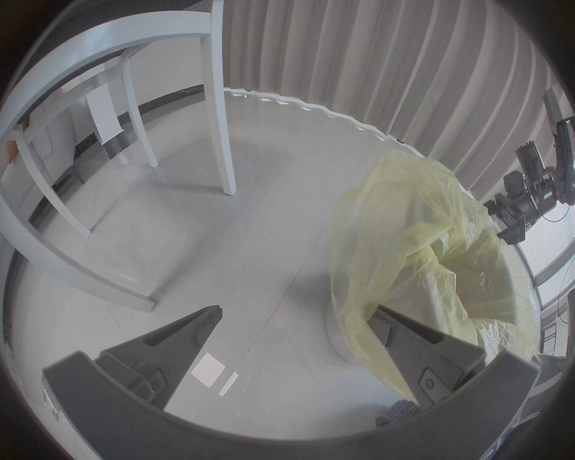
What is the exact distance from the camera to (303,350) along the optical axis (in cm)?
23.3

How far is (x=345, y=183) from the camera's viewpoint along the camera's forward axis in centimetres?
50.1

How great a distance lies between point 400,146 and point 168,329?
1.376 m

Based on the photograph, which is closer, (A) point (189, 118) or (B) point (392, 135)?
(A) point (189, 118)

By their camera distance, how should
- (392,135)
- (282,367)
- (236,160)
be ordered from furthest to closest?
(392,135), (236,160), (282,367)

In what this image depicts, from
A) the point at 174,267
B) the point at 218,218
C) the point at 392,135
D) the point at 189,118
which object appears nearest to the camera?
the point at 174,267

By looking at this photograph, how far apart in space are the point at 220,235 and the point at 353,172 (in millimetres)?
514

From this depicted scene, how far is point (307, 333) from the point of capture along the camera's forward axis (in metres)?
0.251

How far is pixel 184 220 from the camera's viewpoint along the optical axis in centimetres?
34.5

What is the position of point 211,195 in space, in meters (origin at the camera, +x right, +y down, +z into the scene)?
(-0.210, -0.099, 0.399)

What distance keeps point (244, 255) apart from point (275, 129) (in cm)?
66.5

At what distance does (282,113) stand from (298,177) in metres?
0.701

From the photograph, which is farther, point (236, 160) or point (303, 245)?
point (236, 160)

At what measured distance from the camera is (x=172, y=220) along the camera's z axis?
339 millimetres

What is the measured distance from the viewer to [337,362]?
0.733 ft

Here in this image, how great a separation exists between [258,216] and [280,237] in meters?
0.081

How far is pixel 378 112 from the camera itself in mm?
832

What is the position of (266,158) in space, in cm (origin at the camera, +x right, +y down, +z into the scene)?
(-7.7, -25.9, 52.4)

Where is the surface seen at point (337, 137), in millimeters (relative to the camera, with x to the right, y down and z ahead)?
(261, -492, 727)

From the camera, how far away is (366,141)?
77.6cm

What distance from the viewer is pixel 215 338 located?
224 mm

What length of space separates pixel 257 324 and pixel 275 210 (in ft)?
0.872
